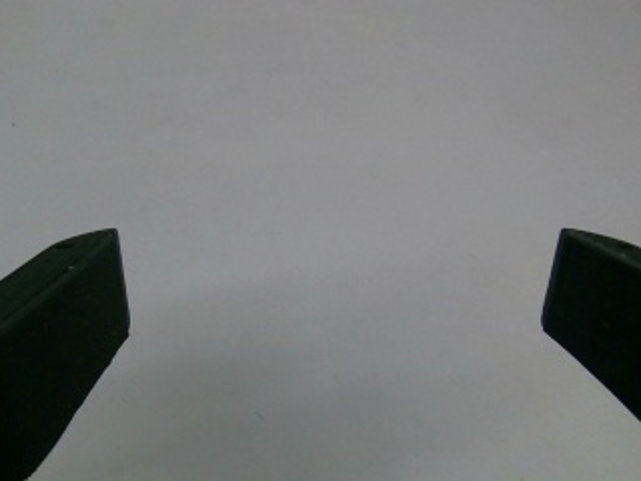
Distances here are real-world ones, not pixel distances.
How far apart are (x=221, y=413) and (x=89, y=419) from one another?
0.161ft

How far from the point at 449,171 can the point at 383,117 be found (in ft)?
0.190

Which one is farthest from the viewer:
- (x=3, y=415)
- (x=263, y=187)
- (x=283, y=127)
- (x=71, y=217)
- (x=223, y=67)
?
(x=223, y=67)

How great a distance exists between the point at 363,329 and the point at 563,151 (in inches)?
8.14

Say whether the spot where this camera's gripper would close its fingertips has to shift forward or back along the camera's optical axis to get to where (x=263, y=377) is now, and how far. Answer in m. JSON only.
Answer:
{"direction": "forward", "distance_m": 0.067}

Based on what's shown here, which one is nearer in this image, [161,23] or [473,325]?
[473,325]

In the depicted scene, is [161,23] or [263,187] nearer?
[263,187]

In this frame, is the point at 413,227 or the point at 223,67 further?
the point at 223,67

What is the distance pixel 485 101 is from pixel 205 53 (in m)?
0.204

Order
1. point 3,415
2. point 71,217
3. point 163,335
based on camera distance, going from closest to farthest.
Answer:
point 3,415 → point 163,335 → point 71,217

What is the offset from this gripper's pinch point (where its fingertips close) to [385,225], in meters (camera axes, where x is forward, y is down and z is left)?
(0.124, -0.010, -0.029)

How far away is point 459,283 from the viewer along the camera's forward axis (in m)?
0.221

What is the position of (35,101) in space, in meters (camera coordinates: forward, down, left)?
(0.248, -0.082, 0.167)

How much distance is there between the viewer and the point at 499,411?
0.188m

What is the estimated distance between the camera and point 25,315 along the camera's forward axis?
61mm

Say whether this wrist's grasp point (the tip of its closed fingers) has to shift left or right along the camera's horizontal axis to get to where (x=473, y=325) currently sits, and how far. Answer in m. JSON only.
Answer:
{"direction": "right", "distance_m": 0.067}

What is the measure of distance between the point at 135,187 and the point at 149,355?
9.2 cm

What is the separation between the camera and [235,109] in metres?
0.270

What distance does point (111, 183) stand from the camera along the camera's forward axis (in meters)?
0.222

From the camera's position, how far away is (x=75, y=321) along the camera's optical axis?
0.239 ft

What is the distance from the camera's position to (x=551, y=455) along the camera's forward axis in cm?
18.1

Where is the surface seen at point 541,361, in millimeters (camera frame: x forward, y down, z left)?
(204, 56, -103)

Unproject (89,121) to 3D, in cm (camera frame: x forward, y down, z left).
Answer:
(24.4, -6.8, 13.3)

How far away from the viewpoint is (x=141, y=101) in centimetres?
26.1

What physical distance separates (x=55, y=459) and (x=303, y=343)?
0.101m

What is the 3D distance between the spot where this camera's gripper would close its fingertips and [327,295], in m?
0.097

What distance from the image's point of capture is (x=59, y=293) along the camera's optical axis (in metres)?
0.069
